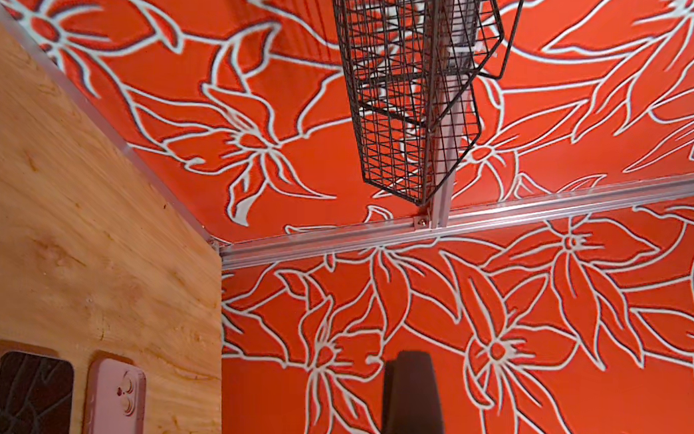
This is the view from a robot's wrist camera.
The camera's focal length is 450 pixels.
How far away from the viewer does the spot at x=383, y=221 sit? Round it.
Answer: 33 inches
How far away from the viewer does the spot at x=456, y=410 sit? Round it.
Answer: 28 inches
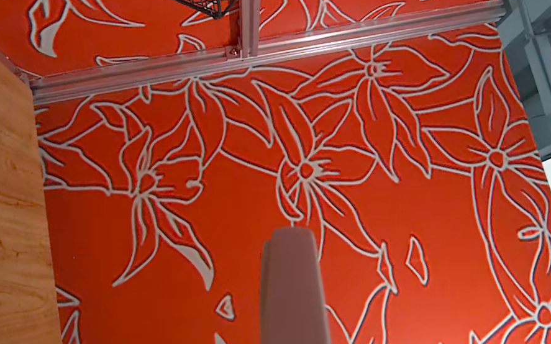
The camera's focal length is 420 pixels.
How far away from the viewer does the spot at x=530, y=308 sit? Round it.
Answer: 30 inches
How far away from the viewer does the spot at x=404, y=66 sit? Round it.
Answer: 34 inches
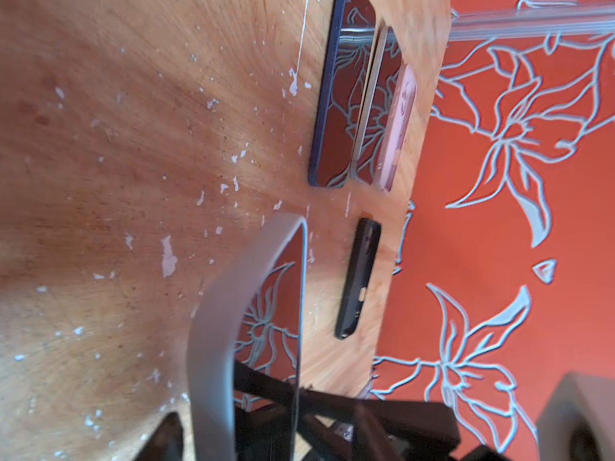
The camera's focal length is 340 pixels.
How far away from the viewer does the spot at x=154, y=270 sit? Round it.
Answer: 6 inches
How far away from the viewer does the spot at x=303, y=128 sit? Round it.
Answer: 10 inches
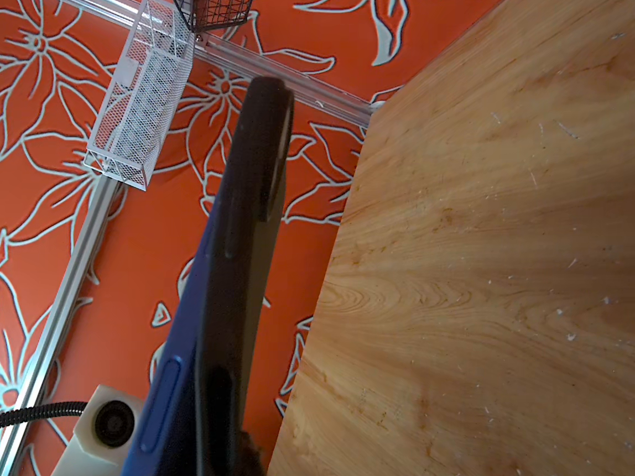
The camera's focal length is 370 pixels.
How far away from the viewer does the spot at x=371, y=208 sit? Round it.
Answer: 24 inches
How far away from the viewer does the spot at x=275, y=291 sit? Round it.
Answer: 28 inches
